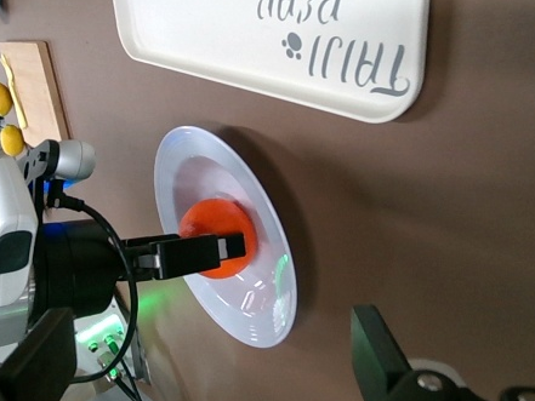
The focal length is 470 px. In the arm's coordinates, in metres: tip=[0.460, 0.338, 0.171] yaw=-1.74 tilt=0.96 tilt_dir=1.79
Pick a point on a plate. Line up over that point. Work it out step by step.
Plate: pixel (251, 304)
Going straight down, the gripper lands at: (469, 169)
Gap right in the image ≈ -0.162 m
Gap up in the image ≈ -0.207 m
Image right, in the arm's axes = (cos(yaw), sin(yaw)) = (cos(-1.74), sin(-1.74)) = (-0.168, -0.986)
Image up, in the arm's axes = (-sin(yaw), cos(yaw)) = (0.986, -0.168)
Move = gap right · image right + gap up · image up = -0.162 · (-0.168, -0.986) + (-0.207) · (0.986, -0.168) = (-0.177, 0.195) m
Goal = tip + move = (0.460, 0.338) + (-0.177, 0.195) = (0.283, 0.533) m
Length of the move = √((-0.177)² + 0.195²) = 0.263 m
Lined up before the move (within 0.02 m)? 0.263 ≥ 0.02, so no
